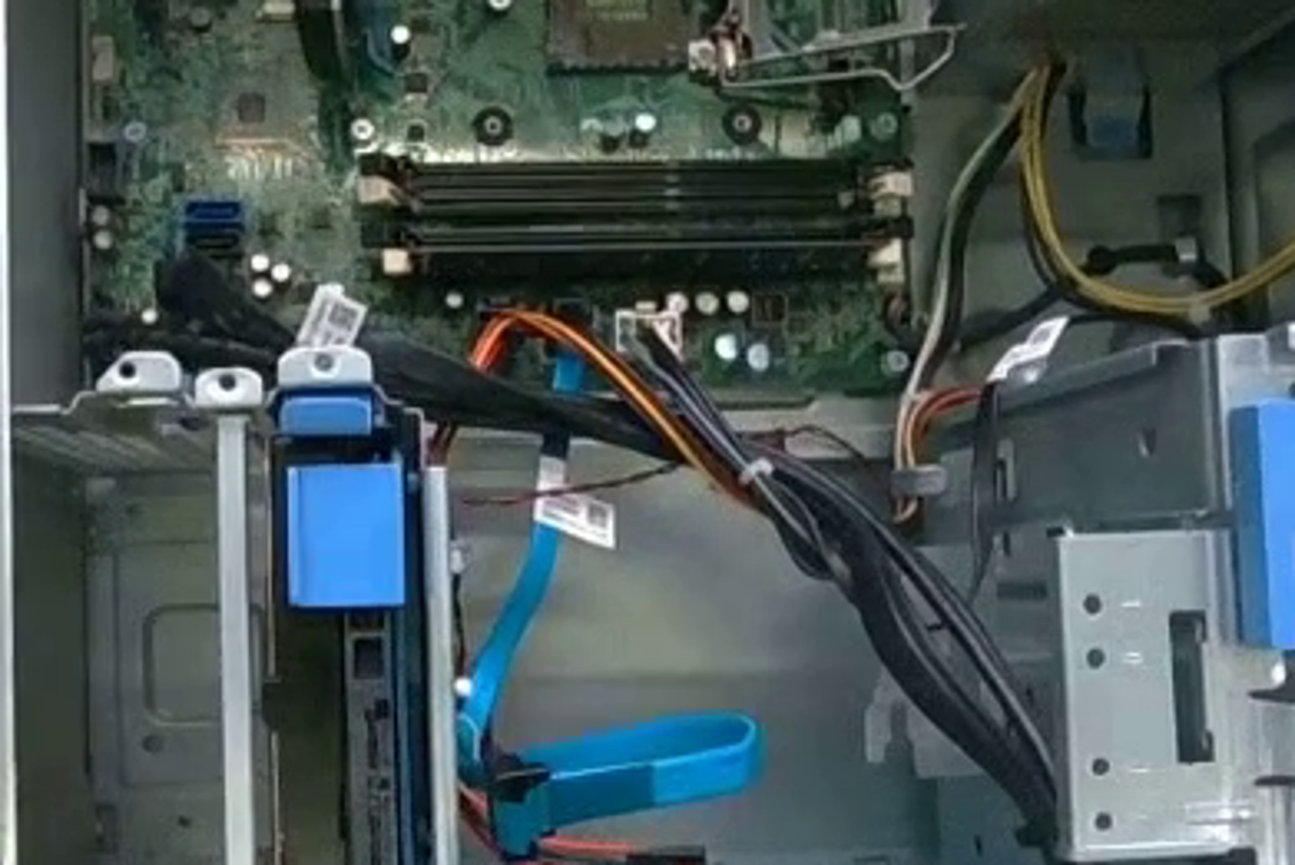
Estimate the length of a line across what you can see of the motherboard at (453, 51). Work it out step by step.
Real size: about 24.7 cm
Endpoints: (91, 51), (942, 51)
Size in pixels = 942 - 91 = 851 px
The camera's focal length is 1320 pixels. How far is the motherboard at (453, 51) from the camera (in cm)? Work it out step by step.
Depth = focal length * real size / size in pixels = 1320 * 24.7 / 851 = 38.3 cm
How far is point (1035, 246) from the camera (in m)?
0.372
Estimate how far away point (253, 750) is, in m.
0.244
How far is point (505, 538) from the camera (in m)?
0.400
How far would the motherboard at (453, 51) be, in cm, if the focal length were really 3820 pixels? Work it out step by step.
Depth = focal length * real size / size in pixels = 3820 * 24.7 / 851 = 110.9 cm
